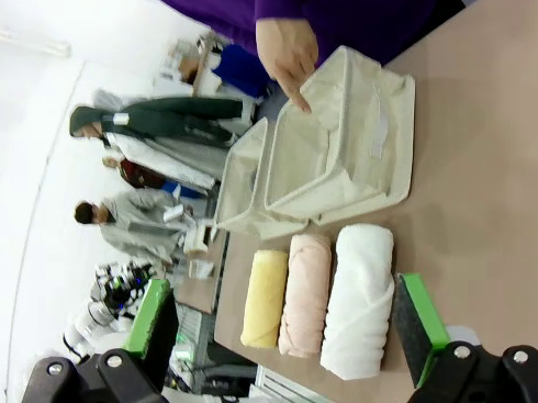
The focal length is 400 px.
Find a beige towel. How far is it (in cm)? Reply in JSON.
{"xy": [310, 250], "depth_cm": 67.4}
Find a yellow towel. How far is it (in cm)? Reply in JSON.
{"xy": [268, 272], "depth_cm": 82.7}
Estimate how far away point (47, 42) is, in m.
4.569
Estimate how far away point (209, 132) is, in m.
2.054
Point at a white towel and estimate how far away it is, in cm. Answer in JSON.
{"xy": [363, 284], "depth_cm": 50.8}
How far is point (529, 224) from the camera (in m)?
0.369
